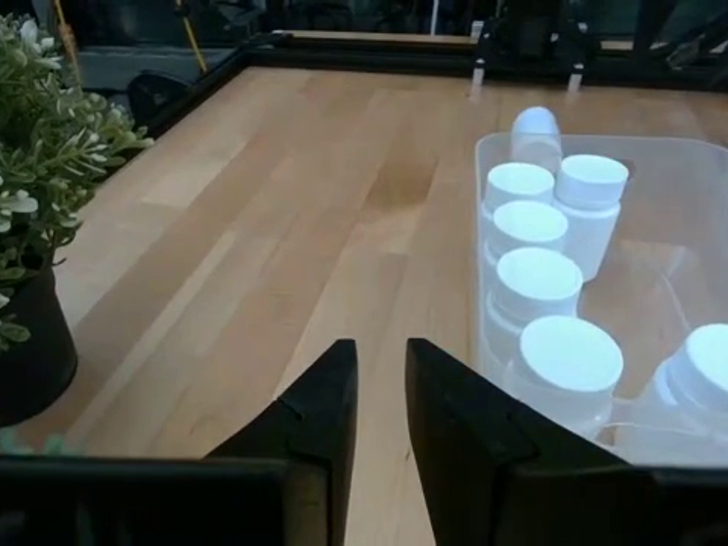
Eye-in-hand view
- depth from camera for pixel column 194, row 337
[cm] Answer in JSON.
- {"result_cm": 28.9}
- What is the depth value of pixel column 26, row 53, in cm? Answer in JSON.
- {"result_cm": 15.8}
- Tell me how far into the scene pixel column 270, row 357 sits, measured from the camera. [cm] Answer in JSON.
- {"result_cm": 27.9}
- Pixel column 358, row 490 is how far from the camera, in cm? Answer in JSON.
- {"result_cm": 22.0}
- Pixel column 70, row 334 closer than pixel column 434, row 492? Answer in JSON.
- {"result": false}
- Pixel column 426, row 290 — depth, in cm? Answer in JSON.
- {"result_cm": 32.3}
